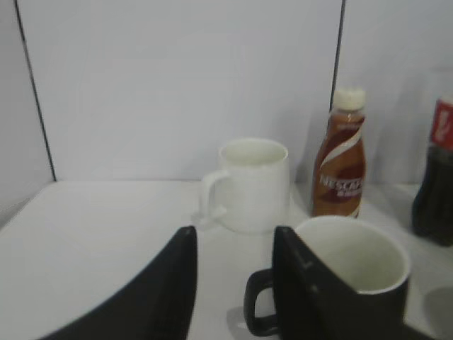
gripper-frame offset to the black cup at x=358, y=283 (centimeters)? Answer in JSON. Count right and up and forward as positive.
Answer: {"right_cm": 9.6, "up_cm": -10.7, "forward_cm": 11.4}
